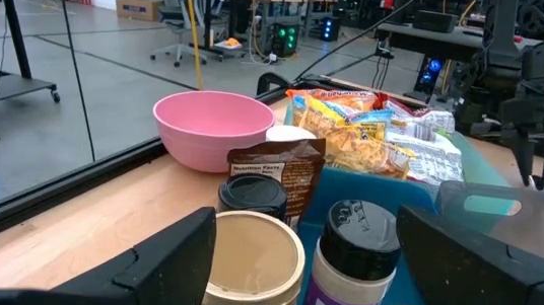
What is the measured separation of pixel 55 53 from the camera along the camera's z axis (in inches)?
154.27

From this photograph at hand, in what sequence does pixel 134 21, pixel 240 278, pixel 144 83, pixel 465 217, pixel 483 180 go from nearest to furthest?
pixel 240 278 → pixel 465 217 → pixel 483 180 → pixel 144 83 → pixel 134 21

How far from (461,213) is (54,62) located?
4327mm

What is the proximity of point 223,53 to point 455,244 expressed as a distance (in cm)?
508.1

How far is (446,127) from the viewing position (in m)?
0.443

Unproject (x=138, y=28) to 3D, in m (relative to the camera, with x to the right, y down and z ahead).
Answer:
(-2.302, -2.133, 5.694)

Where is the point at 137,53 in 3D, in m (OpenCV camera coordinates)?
(-1.816, -1.341, 4.456)

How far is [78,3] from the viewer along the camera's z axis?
677.5cm

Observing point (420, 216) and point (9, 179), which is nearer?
point (420, 216)

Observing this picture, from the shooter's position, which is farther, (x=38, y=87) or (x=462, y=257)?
(x=38, y=87)

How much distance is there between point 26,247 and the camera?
280mm

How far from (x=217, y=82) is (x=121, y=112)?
4.228ft

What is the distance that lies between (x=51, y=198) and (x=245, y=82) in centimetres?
362.4

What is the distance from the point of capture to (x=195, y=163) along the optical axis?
0.389 metres

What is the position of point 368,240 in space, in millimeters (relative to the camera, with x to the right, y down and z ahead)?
(50, 46, 168)

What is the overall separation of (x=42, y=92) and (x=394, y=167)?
336.1 centimetres

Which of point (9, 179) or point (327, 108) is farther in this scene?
point (9, 179)

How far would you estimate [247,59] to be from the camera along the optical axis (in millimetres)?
4899

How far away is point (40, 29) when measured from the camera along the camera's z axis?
457.2cm

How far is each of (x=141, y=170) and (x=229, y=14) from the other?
15.997 feet

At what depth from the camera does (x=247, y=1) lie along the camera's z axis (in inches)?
186.68

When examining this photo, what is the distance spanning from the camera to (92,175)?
0.363m

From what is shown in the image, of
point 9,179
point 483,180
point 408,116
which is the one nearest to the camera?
point 483,180
